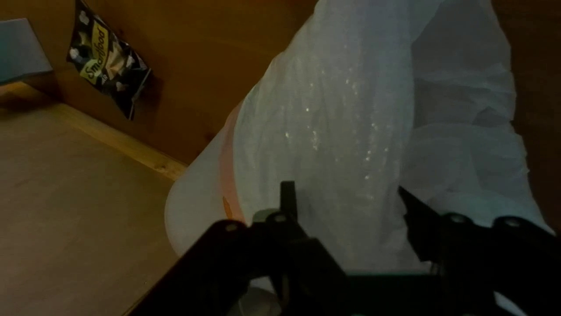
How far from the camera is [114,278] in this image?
1.338 feet

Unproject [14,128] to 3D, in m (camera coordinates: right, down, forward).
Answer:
(-0.544, -0.064, 0.654)

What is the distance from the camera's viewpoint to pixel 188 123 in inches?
20.52

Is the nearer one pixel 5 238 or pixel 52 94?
pixel 5 238

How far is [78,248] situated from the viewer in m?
0.440

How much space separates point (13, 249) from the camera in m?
0.432

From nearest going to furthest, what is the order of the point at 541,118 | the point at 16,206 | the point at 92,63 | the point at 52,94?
the point at 541,118
the point at 16,206
the point at 92,63
the point at 52,94

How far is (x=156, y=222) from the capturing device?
48.2 centimetres

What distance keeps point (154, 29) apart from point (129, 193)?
258 mm

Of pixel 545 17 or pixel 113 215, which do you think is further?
pixel 113 215

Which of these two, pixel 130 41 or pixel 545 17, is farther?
pixel 130 41

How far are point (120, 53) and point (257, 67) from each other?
0.247 meters

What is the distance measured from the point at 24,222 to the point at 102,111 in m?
0.272

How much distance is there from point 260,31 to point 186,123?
0.723 feet

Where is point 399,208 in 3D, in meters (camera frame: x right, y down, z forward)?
(0.053, 0.022, 0.145)

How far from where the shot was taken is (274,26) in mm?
359

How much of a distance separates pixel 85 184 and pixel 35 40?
1.268 ft

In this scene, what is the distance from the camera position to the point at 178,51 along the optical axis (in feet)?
1.513

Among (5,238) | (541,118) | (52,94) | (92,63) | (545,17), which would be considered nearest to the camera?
(545,17)

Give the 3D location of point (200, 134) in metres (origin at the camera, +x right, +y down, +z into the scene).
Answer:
(-0.131, -0.040, 0.517)

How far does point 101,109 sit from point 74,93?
0.319 ft

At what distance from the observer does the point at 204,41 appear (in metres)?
0.425

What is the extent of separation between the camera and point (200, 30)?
42.1 cm
